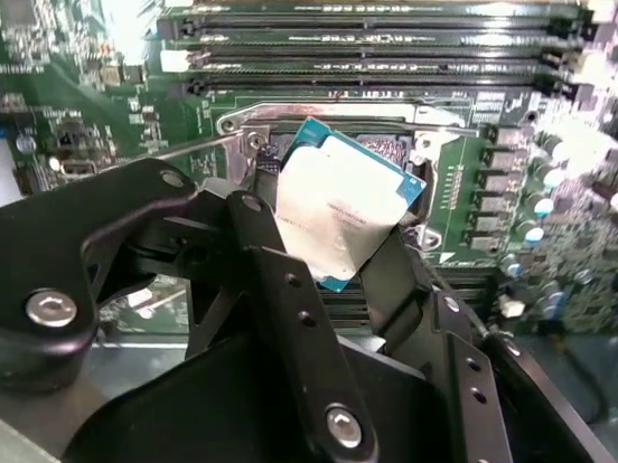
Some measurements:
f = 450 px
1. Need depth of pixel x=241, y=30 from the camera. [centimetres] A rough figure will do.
16 centimetres
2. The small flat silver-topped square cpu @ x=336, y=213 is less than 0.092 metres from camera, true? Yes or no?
no
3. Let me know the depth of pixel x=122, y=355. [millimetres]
236 millimetres
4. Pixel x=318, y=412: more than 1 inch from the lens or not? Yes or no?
yes
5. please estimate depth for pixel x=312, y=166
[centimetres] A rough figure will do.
14 centimetres
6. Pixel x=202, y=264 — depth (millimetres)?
104 millimetres
